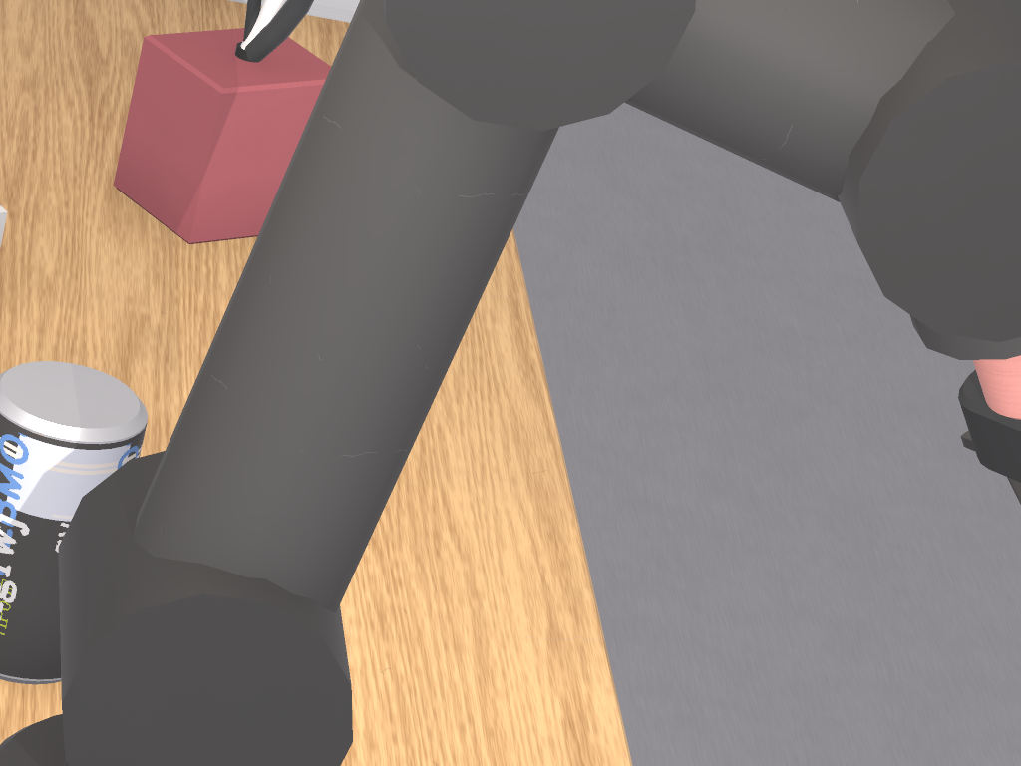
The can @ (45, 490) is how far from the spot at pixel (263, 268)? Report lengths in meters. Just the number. 0.23
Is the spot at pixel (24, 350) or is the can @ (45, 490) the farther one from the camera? spot at pixel (24, 350)
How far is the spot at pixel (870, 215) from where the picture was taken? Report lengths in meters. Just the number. 1.45
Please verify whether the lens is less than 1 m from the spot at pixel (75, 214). no
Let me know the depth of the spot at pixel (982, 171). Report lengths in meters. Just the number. 1.45
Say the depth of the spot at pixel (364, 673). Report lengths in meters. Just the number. 1.80
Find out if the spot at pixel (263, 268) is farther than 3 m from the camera no
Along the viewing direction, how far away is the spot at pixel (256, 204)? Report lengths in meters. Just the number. 2.18
